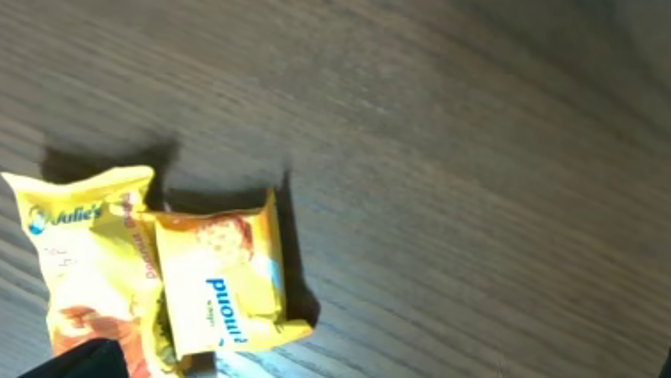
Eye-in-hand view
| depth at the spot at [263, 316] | 261 millimetres |
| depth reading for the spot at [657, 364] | 278 millimetres |
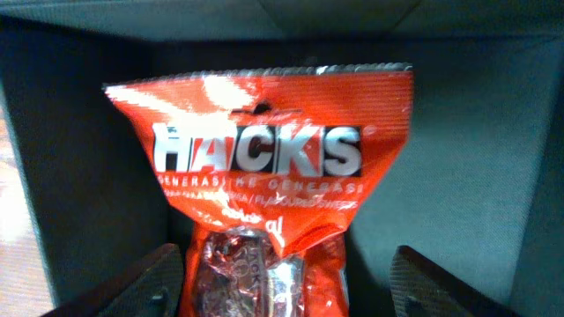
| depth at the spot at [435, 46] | 125 millimetres |
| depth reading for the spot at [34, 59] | 93 millimetres |
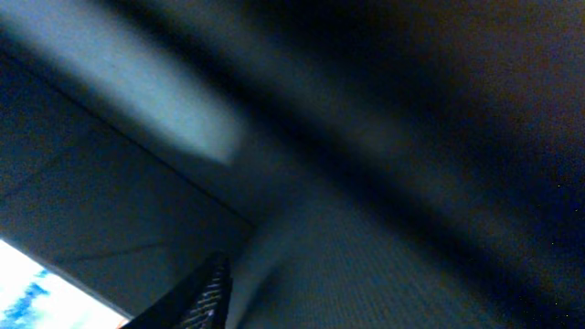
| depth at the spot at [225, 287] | 91 millimetres |
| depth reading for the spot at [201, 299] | 71 millimetres |
